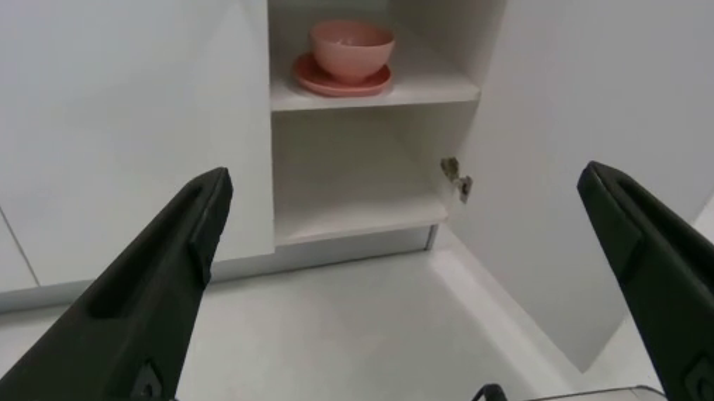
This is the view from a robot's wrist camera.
[request] Depth-wise, which is further back, the spot at pixel (500, 325) or the spot at pixel (83, 142)?
[reply] That would be the spot at pixel (500, 325).
[request] So how far is the spot at pixel (258, 270) from the spot at pixel (500, 325)?
[reply] About 482 millimeters, straight-line.
[request] Let me know the depth of the spot at pixel (258, 270).
[reply] Estimated at 904 millimeters.
[request] When you look at this picture and think about how far things are from the camera, which would you say is nearer, the spot at pixel (333, 10) or the spot at pixel (216, 56)?
[reply] The spot at pixel (216, 56), I think.
[request] what depth is the spot at pixel (495, 130) at
[reply] 765 millimeters or so.
[request] How far into the scene is the spot at pixel (610, 194), counting from the camera?
[reply] Around 108 millimeters.
